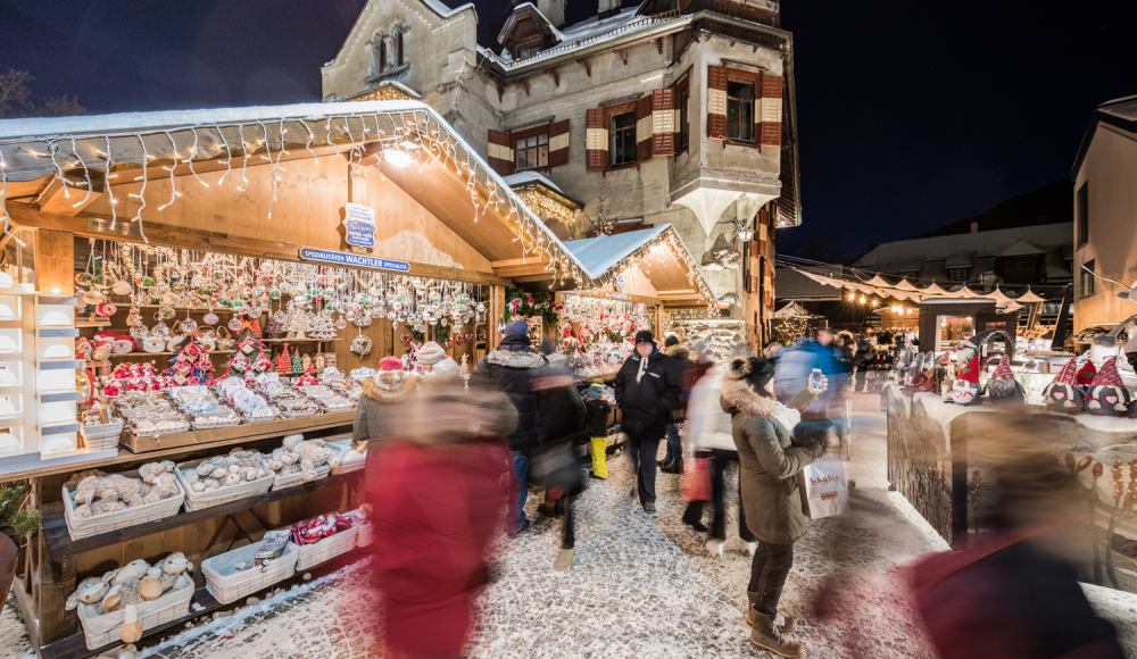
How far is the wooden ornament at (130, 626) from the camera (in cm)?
272.1
